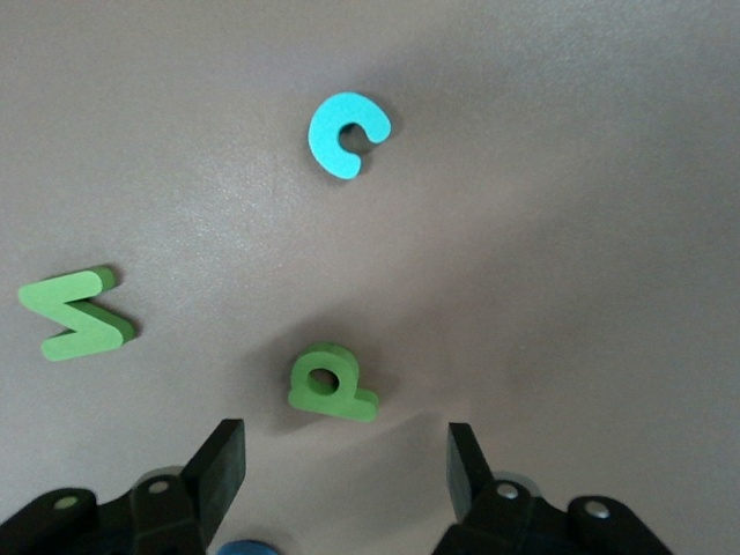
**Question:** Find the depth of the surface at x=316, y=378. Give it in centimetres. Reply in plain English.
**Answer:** The surface at x=316, y=378 lies at roughly 16.6 cm from the camera.

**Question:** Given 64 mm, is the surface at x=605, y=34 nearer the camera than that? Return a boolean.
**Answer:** false

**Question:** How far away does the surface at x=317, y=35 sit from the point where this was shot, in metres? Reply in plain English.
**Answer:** The surface at x=317, y=35 has a depth from the camera of 0.137 m.

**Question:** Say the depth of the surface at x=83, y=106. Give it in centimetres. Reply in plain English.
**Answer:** Measured from the camera, the surface at x=83, y=106 is 14.5 cm away.

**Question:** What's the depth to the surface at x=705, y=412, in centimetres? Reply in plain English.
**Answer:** The distance between the lens and the surface at x=705, y=412 is 16.3 cm.

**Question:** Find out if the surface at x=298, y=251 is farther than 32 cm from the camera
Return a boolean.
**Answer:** false

